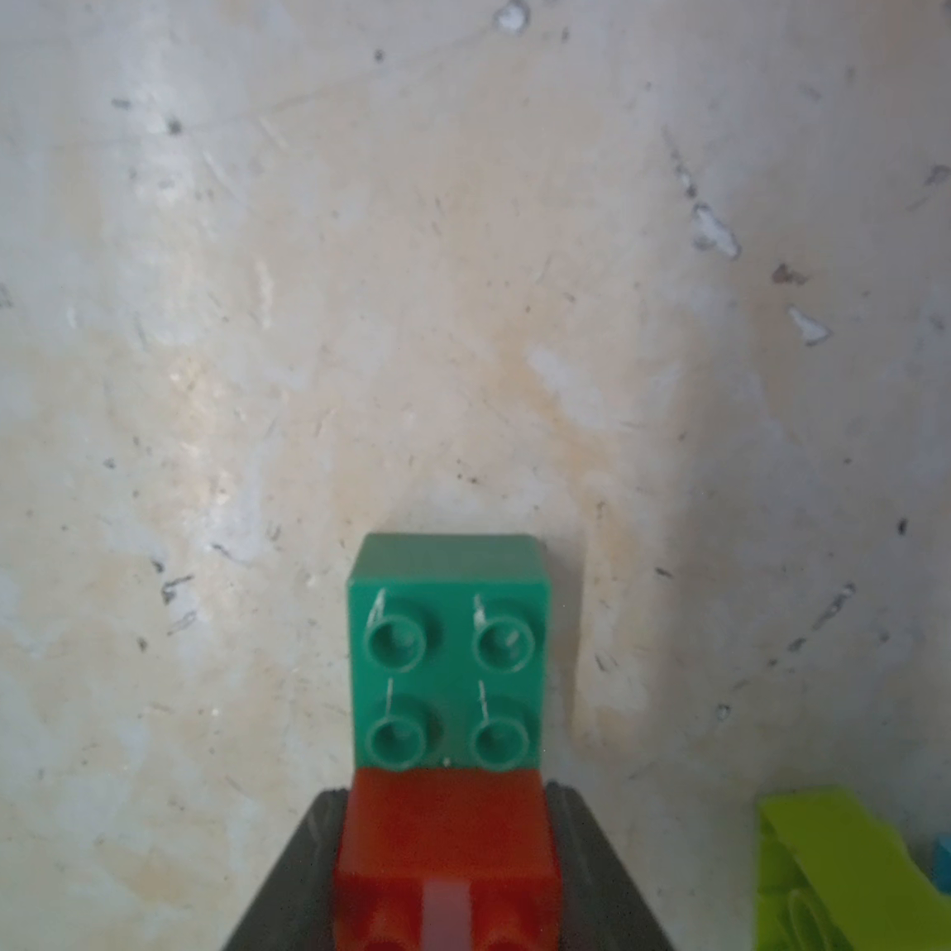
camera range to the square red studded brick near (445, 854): 76 millimetres
